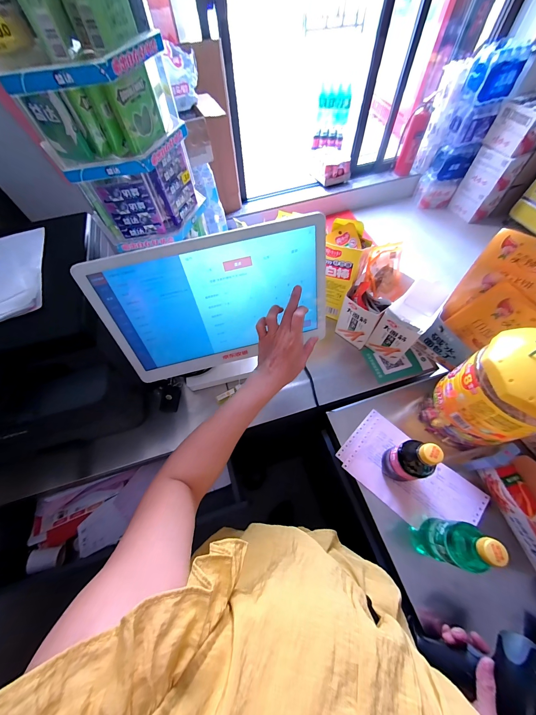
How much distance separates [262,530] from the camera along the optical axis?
1.212 feet

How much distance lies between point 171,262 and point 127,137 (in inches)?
6.21

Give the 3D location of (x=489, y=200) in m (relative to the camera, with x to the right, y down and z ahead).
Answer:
(1.579, -1.117, 1.858)

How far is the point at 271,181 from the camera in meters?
2.316

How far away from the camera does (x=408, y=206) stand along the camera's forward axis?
2.053m

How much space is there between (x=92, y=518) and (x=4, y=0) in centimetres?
81.7

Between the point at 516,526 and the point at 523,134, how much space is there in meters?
2.255

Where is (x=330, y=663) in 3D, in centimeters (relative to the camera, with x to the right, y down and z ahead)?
(4.2, 20.5, 17.4)

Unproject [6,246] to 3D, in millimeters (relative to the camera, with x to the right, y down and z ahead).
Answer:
(-447, -189, 444)

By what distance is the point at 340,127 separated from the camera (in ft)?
6.364

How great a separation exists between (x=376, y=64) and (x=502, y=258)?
177.5 centimetres

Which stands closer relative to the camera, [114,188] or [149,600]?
[149,600]

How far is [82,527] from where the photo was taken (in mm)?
579

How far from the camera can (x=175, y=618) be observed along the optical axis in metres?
0.141

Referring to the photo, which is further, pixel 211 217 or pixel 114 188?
pixel 211 217

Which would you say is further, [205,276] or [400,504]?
[400,504]

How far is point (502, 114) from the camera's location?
1.599m

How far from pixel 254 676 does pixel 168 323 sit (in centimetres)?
40.8

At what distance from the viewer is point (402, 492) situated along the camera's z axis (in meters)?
0.497

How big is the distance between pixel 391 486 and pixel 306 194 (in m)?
2.016

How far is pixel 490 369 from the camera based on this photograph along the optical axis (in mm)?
376

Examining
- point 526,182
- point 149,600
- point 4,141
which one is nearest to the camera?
point 149,600

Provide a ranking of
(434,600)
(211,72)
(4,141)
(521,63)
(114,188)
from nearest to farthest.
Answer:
1. (114,188)
2. (434,600)
3. (4,141)
4. (211,72)
5. (521,63)
